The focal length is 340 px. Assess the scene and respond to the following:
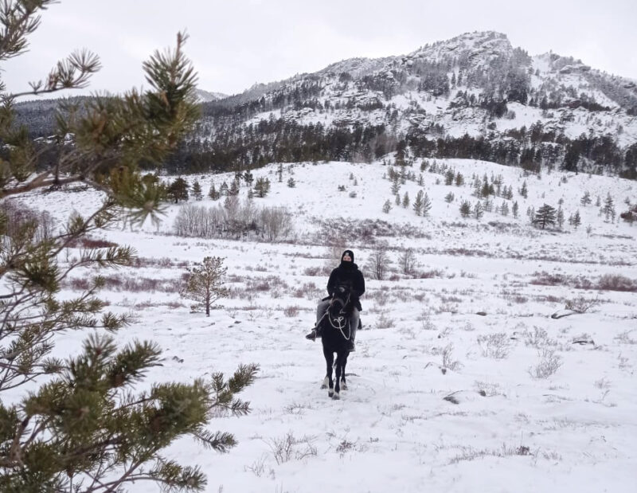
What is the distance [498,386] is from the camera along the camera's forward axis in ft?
18.1

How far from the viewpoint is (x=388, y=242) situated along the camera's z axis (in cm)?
4406

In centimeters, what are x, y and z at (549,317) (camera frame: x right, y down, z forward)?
(733, 225, 1088)

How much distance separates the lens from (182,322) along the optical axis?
378 inches

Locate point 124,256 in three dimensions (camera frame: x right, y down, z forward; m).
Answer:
(-1.01, 0.05, 1.78)

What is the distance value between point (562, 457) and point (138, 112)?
15.4 feet

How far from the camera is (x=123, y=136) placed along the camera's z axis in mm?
1112

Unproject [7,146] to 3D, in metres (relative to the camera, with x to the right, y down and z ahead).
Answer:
(-1.34, -0.43, 1.48)

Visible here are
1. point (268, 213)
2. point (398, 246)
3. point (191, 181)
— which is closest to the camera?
point (398, 246)

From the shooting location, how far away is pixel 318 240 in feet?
149

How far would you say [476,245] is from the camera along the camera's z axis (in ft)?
143

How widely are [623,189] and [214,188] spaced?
87118 millimetres

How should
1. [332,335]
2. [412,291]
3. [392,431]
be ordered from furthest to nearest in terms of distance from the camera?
[412,291], [332,335], [392,431]

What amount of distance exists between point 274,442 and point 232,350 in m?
3.93

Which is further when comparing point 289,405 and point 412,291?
point 412,291

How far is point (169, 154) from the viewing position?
1253 mm

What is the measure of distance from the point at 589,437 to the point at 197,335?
757 centimetres

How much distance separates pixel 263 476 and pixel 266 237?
46675 mm

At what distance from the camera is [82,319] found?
2117 mm

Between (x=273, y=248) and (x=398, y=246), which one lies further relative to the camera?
(x=398, y=246)

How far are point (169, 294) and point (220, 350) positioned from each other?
7701 mm

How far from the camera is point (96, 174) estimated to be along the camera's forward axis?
1253 millimetres

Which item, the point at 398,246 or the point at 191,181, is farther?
the point at 191,181
